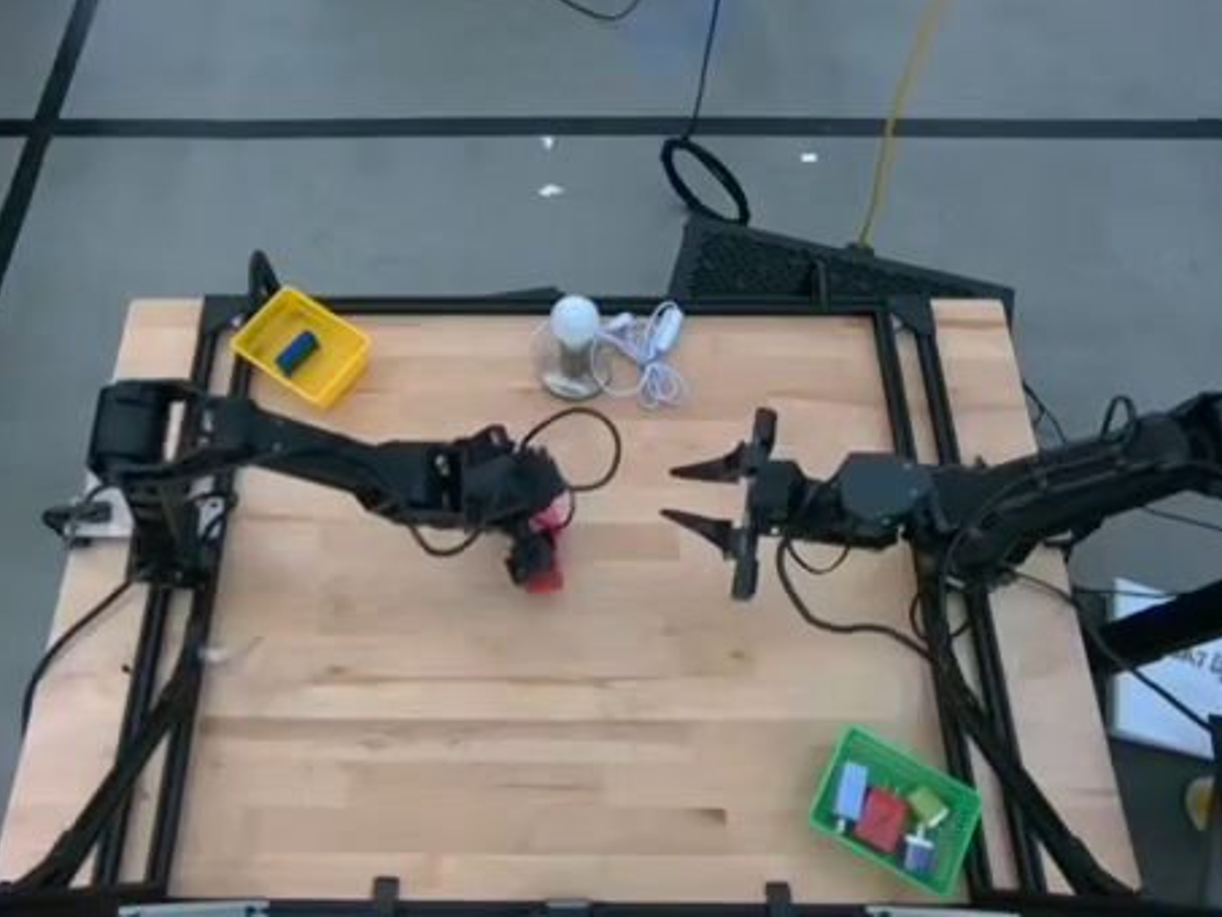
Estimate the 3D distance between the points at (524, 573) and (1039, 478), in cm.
50.8
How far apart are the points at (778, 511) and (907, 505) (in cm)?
10.3
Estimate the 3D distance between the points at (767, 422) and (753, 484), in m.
0.060
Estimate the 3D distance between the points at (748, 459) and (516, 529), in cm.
28.4
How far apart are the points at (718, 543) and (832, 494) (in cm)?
11.4
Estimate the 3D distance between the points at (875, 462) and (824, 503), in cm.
7.9
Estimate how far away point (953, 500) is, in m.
0.772
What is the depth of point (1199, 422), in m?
0.739
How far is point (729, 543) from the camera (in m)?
0.778
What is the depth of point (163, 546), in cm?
88.9
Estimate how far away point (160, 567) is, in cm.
90.8
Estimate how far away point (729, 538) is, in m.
0.780
